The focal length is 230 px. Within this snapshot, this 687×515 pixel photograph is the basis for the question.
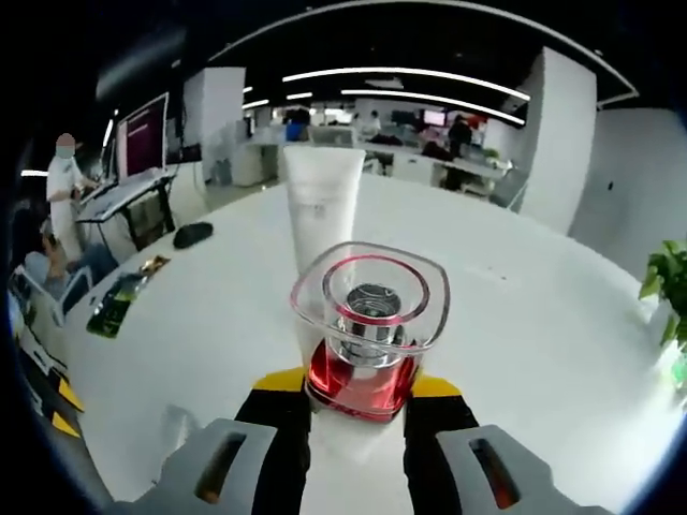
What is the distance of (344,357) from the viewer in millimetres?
72

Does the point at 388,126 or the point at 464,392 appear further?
the point at 388,126

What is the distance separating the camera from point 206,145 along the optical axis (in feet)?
9.598

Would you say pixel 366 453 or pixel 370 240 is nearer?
pixel 366 453

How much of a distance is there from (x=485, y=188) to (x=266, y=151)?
9.956ft

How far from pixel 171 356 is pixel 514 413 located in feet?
1.266

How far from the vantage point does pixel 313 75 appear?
3.154 metres

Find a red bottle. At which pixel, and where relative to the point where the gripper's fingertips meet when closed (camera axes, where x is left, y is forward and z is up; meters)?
(363, 370), offset (0.009, -0.055, 0.020)

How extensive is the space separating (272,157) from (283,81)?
6.836 ft

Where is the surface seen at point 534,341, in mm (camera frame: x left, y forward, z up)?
(-251, 239, -106)

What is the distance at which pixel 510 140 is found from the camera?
3.024m

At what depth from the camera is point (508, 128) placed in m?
2.914

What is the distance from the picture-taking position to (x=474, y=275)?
0.365 m

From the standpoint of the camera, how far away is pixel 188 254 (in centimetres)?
35.0

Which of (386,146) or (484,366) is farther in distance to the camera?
(386,146)

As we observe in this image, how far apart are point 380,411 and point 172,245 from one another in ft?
1.723

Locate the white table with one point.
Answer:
(558, 311)

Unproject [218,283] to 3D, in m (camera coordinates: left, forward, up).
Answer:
(0.209, 0.295, -0.024)

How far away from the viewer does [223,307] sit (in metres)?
0.260
